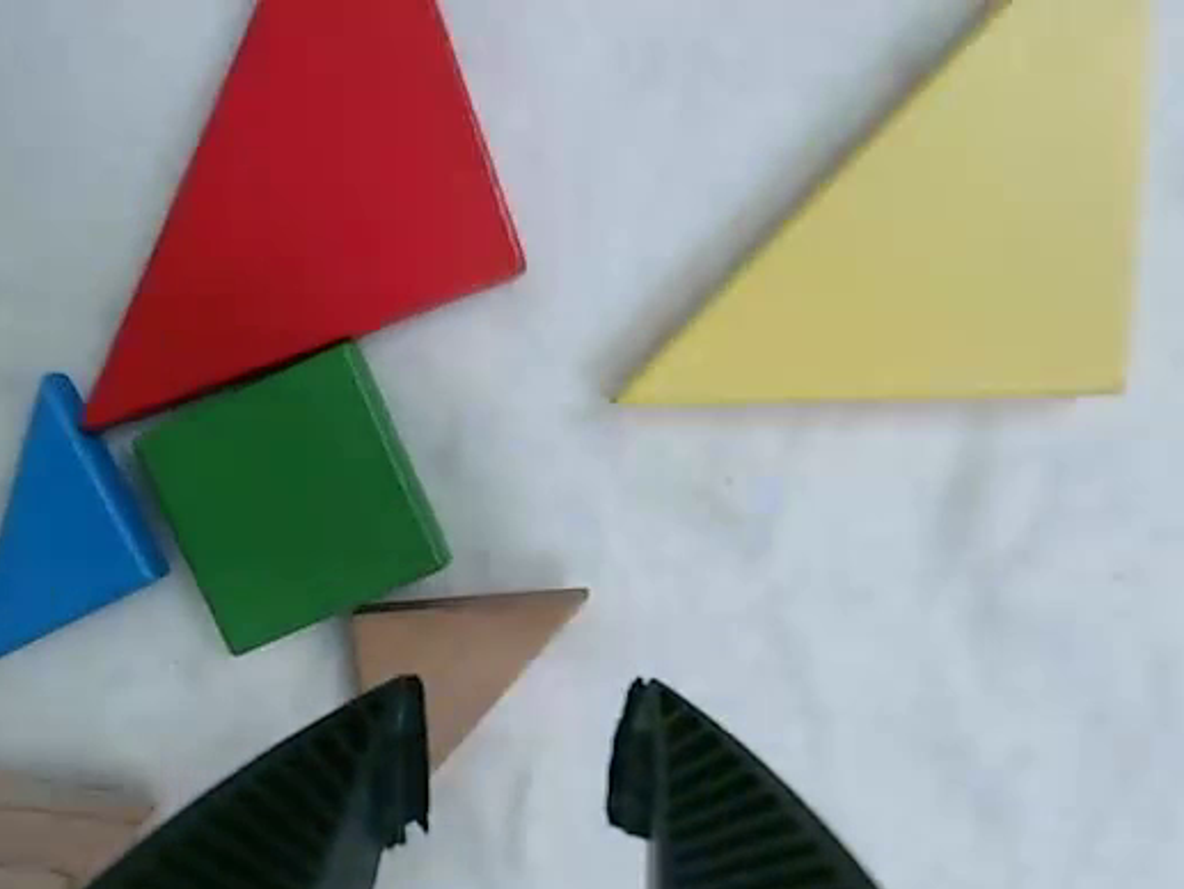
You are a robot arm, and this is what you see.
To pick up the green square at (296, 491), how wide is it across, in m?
0.037 m.
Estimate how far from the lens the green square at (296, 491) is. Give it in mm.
153 mm.
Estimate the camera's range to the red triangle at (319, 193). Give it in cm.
14.6 cm.
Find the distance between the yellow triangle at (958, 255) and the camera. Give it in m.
0.140 m.
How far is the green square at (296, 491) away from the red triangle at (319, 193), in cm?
4.2 cm.
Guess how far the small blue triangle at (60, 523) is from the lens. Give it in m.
0.155 m.
